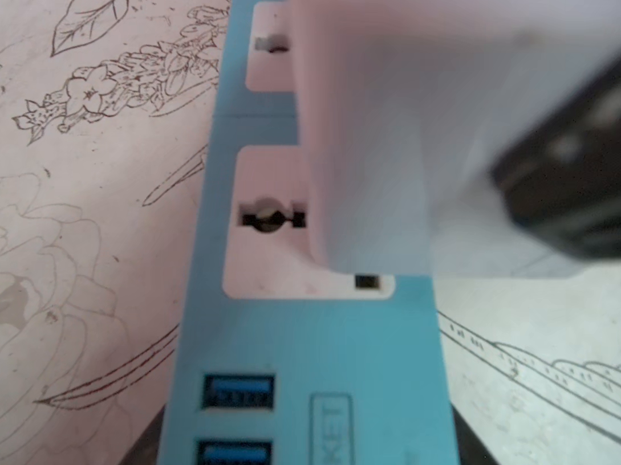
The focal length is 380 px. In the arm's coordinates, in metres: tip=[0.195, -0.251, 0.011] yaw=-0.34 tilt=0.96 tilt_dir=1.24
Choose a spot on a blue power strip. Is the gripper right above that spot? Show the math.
Blue power strip: at (307, 432)
Where the gripper would land: (312, 403)
Error right in the image ≈ 0.000 m
Error up in the image ≈ -0.003 m
Image right, in the arm's axes = (cos(yaw), sin(yaw)) = (cos(-0.34), sin(-0.34)) = (0.943, -0.333)
Image up, in the arm's axes = (-sin(yaw), cos(yaw)) = (0.333, 0.943)
Move = error right · image right + error up · image up = 0.000 · (0.943, -0.333) + (-0.003) · (0.333, 0.943) = (-0.001, -0.003) m
Goal = tip + move = (0.195, -0.251) + (-0.001, -0.003) = (0.194, -0.254) m
Length of the move = √((-0.001)² + (-0.003)²) = 0.003 m
Lined up (within 0.02 m)? 0.003 < 0.02, so yes
